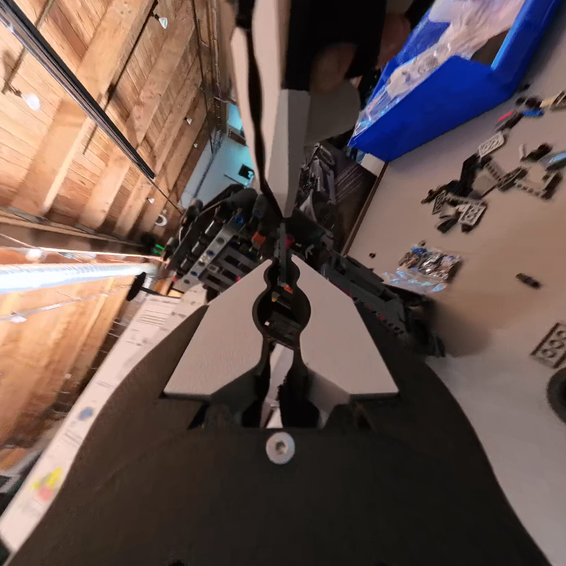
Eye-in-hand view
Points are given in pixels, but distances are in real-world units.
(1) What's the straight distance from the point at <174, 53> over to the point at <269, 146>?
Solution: 5.65m
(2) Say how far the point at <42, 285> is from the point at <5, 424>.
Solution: 3.53m
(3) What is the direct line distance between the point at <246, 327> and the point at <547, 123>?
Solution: 0.38m
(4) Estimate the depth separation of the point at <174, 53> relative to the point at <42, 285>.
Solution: 1.45m
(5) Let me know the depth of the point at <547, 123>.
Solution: 0.25m
